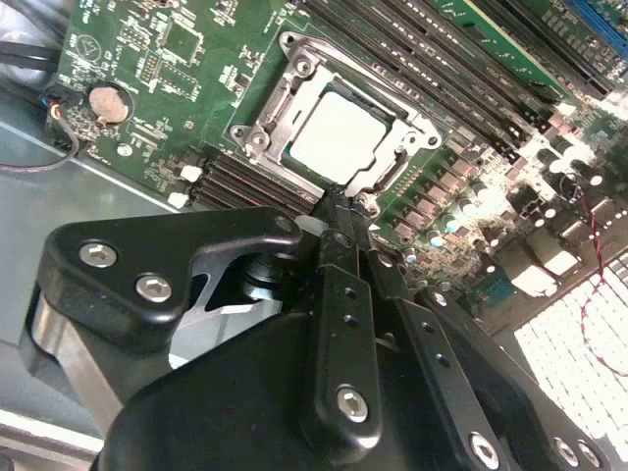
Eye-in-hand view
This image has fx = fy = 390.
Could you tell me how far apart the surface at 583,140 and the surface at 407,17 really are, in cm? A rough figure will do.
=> Estimated: 12 centimetres.
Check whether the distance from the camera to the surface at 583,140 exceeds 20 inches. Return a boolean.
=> False
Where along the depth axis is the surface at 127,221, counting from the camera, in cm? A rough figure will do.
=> 8 centimetres from the camera.
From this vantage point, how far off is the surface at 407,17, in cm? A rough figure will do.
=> That's 18 centimetres.
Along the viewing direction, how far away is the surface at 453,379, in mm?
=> About 77 millimetres.
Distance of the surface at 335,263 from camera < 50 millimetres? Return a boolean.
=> False
